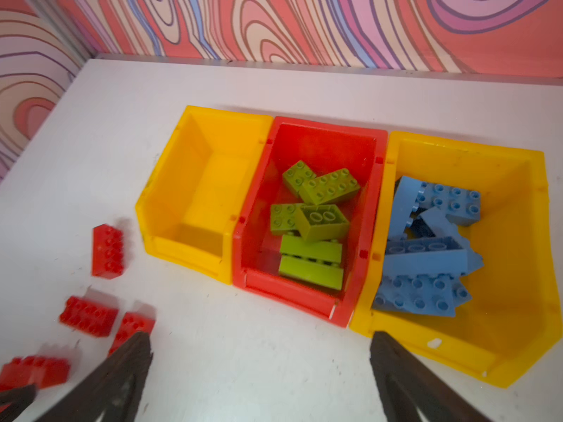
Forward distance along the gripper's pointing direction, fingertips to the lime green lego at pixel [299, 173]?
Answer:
223 millimeters forward.
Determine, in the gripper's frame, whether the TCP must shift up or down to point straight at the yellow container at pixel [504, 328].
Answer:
It's down.
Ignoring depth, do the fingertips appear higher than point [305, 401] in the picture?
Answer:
Yes.
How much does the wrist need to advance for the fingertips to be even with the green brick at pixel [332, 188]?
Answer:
189 millimeters from the fingertips.
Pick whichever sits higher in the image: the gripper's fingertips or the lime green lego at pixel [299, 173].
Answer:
The lime green lego at pixel [299, 173] is higher in the image.
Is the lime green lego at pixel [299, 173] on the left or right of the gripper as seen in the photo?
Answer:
Should be right.
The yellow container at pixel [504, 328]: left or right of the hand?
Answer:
Hmm, right.
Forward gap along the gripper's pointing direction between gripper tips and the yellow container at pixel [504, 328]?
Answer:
Still 62 millimeters.
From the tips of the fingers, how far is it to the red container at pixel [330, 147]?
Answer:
It measures 227 millimeters.
